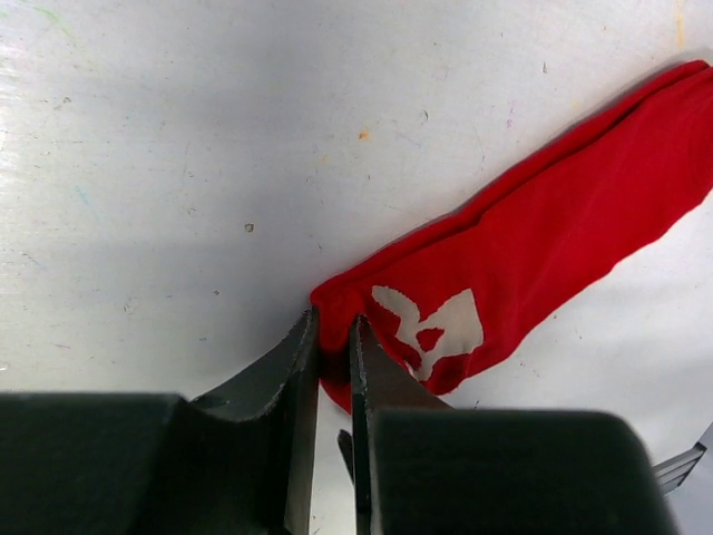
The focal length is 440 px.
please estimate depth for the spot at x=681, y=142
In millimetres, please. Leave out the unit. 188
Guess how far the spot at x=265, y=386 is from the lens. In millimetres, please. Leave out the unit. 84
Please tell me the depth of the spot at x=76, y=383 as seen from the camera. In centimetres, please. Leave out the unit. 12.7
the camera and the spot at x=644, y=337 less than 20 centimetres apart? no
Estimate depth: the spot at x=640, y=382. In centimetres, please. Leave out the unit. 34.1
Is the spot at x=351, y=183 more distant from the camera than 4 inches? yes
